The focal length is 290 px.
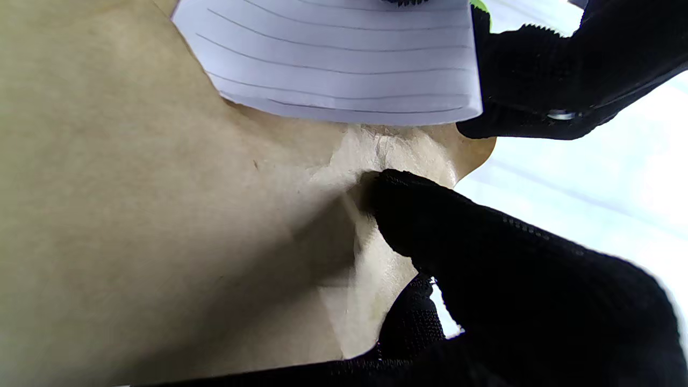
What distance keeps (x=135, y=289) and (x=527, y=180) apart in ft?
2.18

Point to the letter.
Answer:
(344,70)

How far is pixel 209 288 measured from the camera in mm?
79

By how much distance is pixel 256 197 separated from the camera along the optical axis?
0.305ft

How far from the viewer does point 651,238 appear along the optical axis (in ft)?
1.87

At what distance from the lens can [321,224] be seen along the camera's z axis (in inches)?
4.14

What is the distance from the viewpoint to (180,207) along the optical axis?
0.08 meters

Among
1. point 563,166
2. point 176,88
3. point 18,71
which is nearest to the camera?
point 18,71

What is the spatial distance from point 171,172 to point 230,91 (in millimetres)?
33

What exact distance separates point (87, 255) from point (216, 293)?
3.0 cm

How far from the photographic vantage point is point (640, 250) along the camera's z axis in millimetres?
558

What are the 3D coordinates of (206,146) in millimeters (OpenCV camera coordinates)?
(-39, -14, 86)

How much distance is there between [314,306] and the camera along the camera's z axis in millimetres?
97

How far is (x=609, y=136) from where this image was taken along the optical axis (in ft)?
2.13

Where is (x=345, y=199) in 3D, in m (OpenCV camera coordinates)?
(0.003, 0.002, 0.114)

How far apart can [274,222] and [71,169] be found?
5.2 cm

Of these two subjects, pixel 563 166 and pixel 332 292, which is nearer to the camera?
pixel 332 292

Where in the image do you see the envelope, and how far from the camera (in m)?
[161,226], 0.075 m

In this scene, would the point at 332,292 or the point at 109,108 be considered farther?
the point at 332,292
